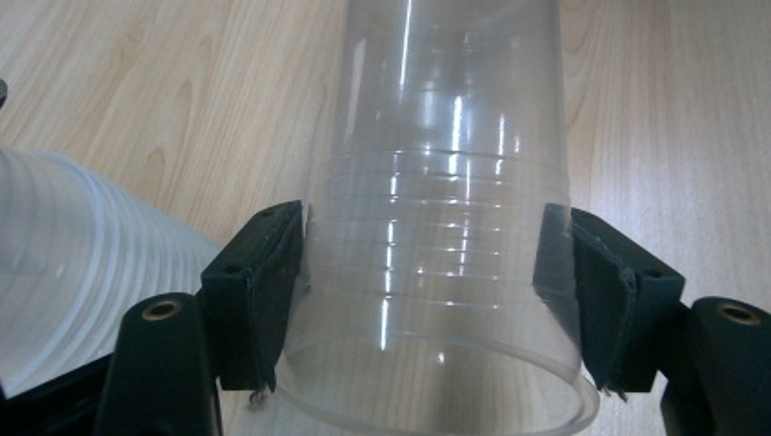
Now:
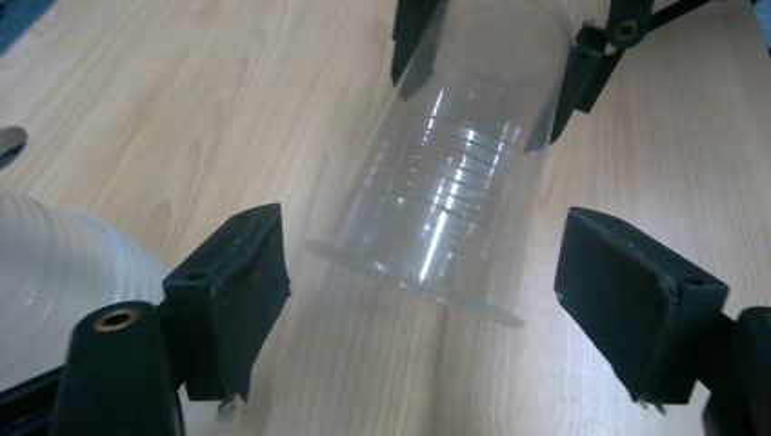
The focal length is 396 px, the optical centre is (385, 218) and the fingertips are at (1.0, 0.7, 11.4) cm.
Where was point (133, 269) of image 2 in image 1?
[130, 221]
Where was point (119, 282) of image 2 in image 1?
[114, 234]
